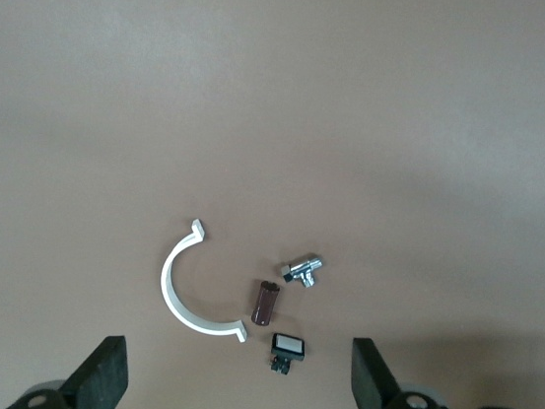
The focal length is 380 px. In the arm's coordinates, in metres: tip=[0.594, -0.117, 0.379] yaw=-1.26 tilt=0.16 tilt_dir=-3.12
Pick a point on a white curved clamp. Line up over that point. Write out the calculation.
White curved clamp: pixel (206, 326)
Spot straight below the gripper: (268, 192)
Error right in the picture ≈ -0.098 m
Error up in the picture ≈ -0.206 m
Picture right, in the arm's axes = (cos(yaw), sin(yaw)) = (cos(-1.26), sin(-1.26)) = (0.306, -0.952)
Picture up, in the arm's axes = (-sin(yaw), cos(yaw)) = (0.952, 0.306)
Move = error right · picture right + error up · picture up = -0.098 · (0.306, -0.952) + (-0.206) · (0.952, 0.306) = (-0.226, 0.030) m
New position = tip + move = (0.594, -0.117) + (-0.226, 0.030) = (0.368, -0.087) m
Length of the move = √((-0.226)² + 0.030²) = 0.228 m
Lined up before moving (within 0.02 m)? 0.228 ≥ 0.02, so no
